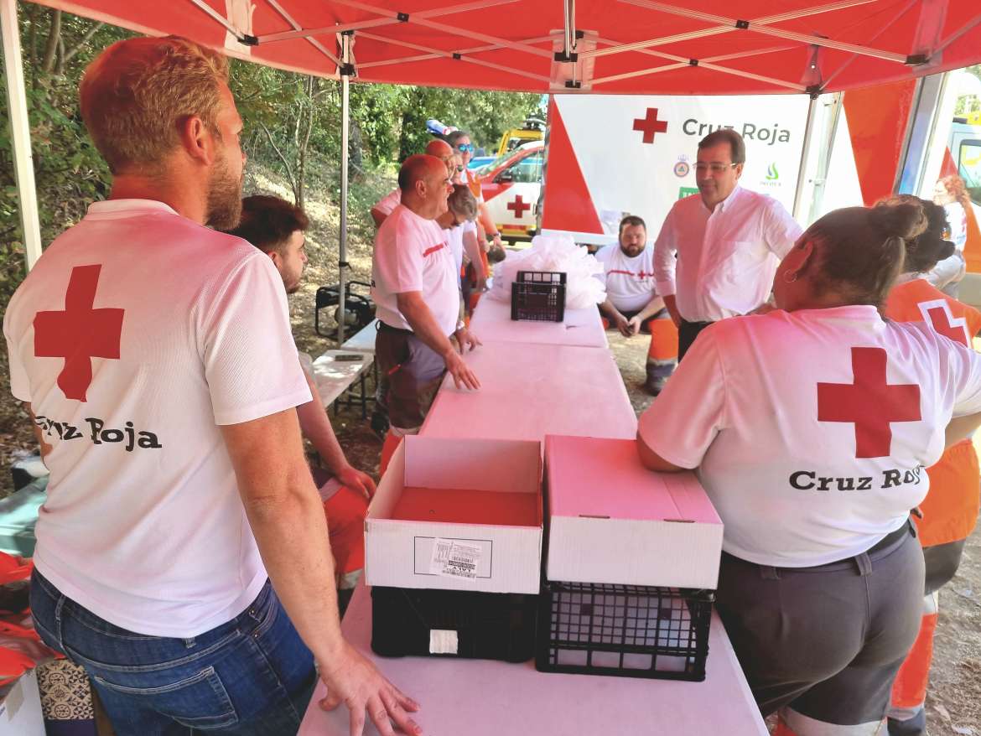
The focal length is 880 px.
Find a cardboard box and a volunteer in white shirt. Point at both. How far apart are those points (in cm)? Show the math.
Cardboard box: at (626, 519), depth ≈ 153.5 cm
Volunteer in white shirt: at (313, 418), depth ≈ 228.5 cm
Difference in the image plane ≈ 70.9 cm
Depth difference = 228.5 - 153.5 = 75.0 cm
Straight-line distance = sqrt(difference in the image plane^2 + depth difference^2) = sqrt(70.9^2 + 75.0^2) = 103.2 cm
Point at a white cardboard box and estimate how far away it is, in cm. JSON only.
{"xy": [474, 540], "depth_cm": 151.3}
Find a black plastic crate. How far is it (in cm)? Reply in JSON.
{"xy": [623, 631], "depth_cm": 160.6}
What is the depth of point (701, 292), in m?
4.154
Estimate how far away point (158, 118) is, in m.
1.369
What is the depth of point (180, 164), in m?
1.414
